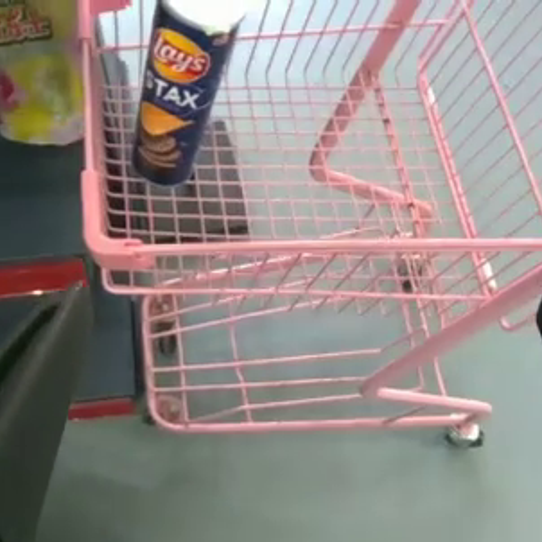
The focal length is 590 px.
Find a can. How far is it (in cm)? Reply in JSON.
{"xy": [194, 29], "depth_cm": 43.5}
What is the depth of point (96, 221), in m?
0.455
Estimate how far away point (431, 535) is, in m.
1.092
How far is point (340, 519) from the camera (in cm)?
108.9
